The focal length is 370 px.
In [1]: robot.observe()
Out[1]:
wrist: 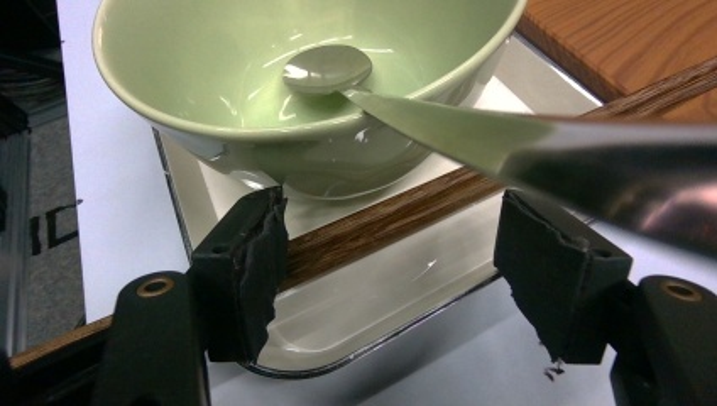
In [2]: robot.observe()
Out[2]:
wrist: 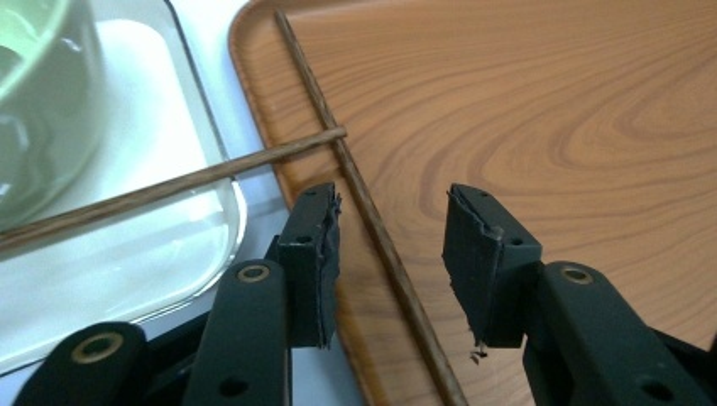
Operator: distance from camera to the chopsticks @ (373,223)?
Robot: Around 14.6 centimetres.
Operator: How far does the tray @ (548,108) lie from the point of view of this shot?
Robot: 18.7 centimetres from the camera.
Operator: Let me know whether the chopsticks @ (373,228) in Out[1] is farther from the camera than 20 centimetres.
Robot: no
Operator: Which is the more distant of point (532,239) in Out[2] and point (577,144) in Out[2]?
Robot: Point (577,144) in Out[2], by depth.
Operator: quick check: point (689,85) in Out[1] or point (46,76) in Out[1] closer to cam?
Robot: Point (689,85) in Out[1], by the look of it.
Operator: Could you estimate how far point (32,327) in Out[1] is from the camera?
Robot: 78.0 centimetres.
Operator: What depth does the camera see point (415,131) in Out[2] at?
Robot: 17.0 centimetres from the camera.
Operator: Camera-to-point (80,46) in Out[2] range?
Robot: It's about 9.8 centimetres away.
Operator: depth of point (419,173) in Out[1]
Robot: Depth: 14.3 centimetres.
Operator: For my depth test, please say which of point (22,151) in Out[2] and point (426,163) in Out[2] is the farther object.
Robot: Point (426,163) in Out[2], by depth.
